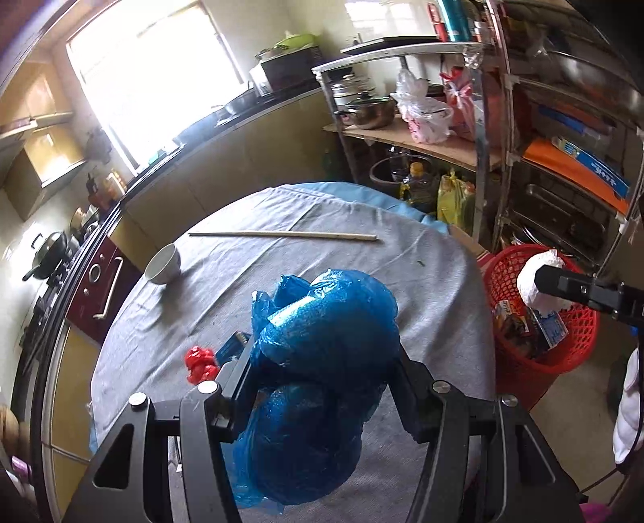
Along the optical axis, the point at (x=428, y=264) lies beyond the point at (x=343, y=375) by 9 in.
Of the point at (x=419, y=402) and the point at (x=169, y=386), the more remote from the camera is the point at (x=169, y=386).
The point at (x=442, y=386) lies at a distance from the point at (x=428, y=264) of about 11 in.
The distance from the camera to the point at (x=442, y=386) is 3 in.
